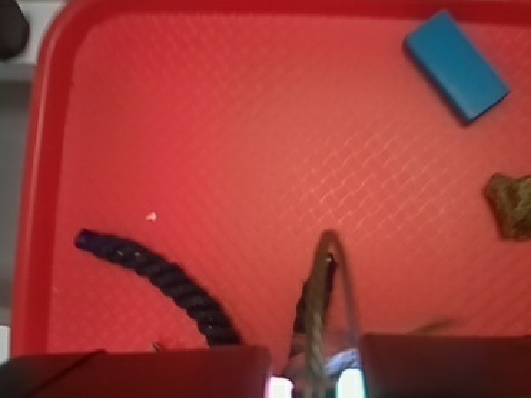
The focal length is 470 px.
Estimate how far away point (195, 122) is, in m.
0.29
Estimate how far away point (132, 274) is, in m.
0.29
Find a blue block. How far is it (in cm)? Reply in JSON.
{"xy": [438, 45], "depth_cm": 26.6}
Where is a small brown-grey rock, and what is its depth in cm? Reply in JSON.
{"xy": [521, 201], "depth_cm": 24.8}
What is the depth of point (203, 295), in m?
0.28
